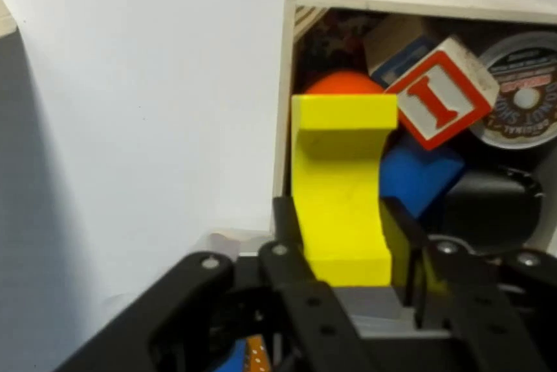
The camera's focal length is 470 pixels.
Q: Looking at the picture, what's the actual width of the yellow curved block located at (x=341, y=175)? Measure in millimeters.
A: approximately 31 millimeters
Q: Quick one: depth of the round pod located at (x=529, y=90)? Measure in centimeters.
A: approximately 19.6 centimeters
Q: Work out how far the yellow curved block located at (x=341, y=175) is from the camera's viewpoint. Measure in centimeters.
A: approximately 16.9 centimeters
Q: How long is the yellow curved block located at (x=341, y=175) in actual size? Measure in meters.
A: approximately 0.063 meters
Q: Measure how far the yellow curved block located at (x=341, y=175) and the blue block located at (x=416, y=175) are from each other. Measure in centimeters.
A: approximately 5.4 centimeters
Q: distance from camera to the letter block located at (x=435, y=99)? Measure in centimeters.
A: approximately 18.3 centimeters
